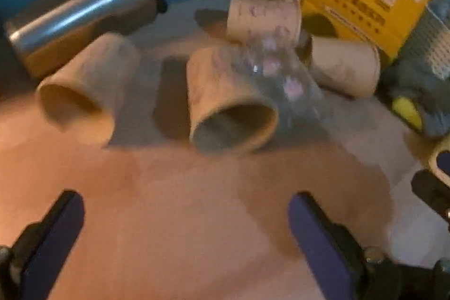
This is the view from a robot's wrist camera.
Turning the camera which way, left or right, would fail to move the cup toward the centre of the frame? right
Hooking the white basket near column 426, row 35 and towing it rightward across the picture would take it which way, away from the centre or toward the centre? away from the centre
